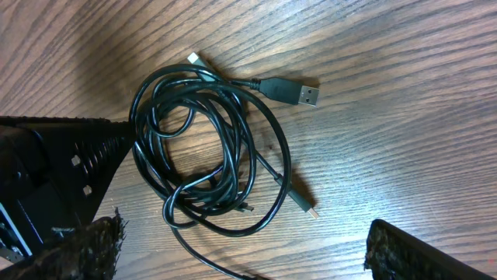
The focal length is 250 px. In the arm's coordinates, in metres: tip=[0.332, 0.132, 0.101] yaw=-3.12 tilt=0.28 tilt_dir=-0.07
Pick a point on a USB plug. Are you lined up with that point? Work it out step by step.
USB plug: at (299, 92)
Spot straight below the gripper: (281, 142)
Error right in the picture: about 0.008 m
Error up in the picture: about 0.031 m
Picture right, in the arm's axes = (cos(yaw), sin(yaw)) = (cos(-3.12), sin(-3.12)) = (-1.000, -0.022)
Picture up, in the arm's axes = (-sin(yaw), cos(yaw)) = (0.022, -1.000)
Move = error right * picture right + error up * picture up = 0.008 * (-1.000, -0.022) + 0.031 * (0.022, -1.000) = (-0.007, -0.031) m
New position = tip + move = (0.332, 0.132) + (-0.007, -0.031) = (0.325, 0.101) m
Length of the move = sqrt((-0.007)^2 + (-0.031)^2) = 0.032 m
Lined up (within 0.02 m)? 0.032 >= 0.02, so no
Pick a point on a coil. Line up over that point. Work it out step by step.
Coil: at (206, 148)
Spot straight below the gripper: (281, 142)
Error right in the picture: about -0.069 m
Error up in the picture: about -0.025 m
Picture right, in the arm's axes = (cos(yaw), sin(yaw)) = (cos(-3.12), sin(-3.12)) = (-1.000, -0.022)
Picture up, in the arm's axes = (-sin(yaw), cos(yaw)) = (0.022, -1.000)
Move = error right * picture right + error up * picture up = -0.069 * (-1.000, -0.022) + (-0.025) * (0.022, -1.000) = (0.068, 0.027) m
New position = tip + move = (0.332, 0.132) + (0.068, 0.027) = (0.400, 0.159) m
Length of the move = sqrt(0.068^2 + 0.027^2) = 0.073 m
Already lined up (within 0.02 m)? 0.073 >= 0.02, so no
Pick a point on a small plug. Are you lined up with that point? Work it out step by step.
Small plug: at (306, 209)
Spot straight below the gripper: (281, 142)
Error right in the picture: about 0.021 m
Error up in the picture: about -0.060 m
Picture right, in the arm's axes = (cos(yaw), sin(yaw)) = (cos(-3.12), sin(-3.12)) = (-1.000, -0.022)
Picture up, in the arm's axes = (-sin(yaw), cos(yaw)) = (0.022, -1.000)
Move = error right * picture right + error up * picture up = 0.021 * (-1.000, -0.022) + (-0.060) * (0.022, -1.000) = (-0.022, 0.060) m
New position = tip + move = (0.332, 0.132) + (-0.022, 0.060) = (0.310, 0.192) m
Length of the move = sqrt((-0.022)^2 + 0.060^2) = 0.064 m
Lined up (within 0.02 m)? 0.064 >= 0.02, so no
